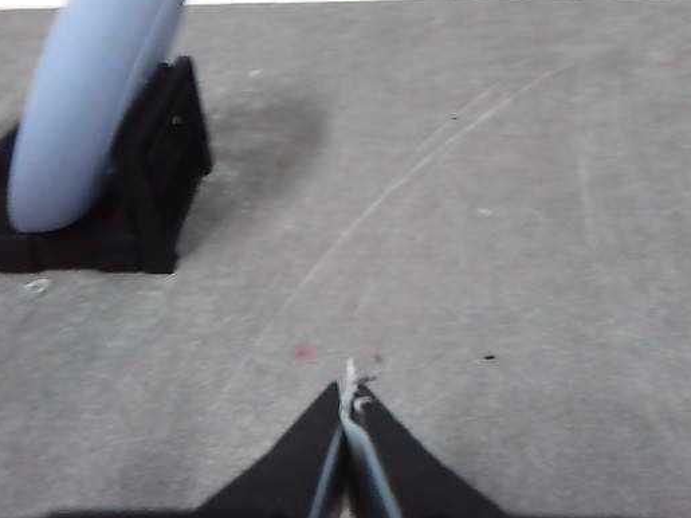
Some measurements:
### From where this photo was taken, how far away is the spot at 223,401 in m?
About 0.271 metres

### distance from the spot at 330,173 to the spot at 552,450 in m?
About 0.241 metres

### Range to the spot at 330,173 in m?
About 0.421 metres

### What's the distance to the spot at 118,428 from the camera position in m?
About 0.262 metres

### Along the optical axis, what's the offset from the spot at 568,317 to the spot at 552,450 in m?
About -0.058 metres

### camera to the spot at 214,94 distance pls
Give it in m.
About 0.524 metres

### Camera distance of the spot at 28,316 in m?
About 0.318 metres

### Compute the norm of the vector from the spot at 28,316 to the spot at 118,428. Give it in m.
About 0.098 metres

